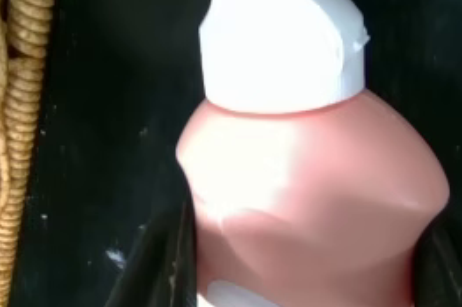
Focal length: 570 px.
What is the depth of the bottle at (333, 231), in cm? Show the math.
Real size ≈ 4.1 cm
Edge pixels: (195, 218), (418, 239)
Size in pixels = √((418 - 195)² + (239 - 218)²) = 224 px
Distance = focal length × real size / size in pixels = 570 × 4.1 / 224 = 10.4 cm
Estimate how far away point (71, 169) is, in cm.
14.2
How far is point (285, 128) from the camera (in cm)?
9.7
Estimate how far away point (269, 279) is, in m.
0.106
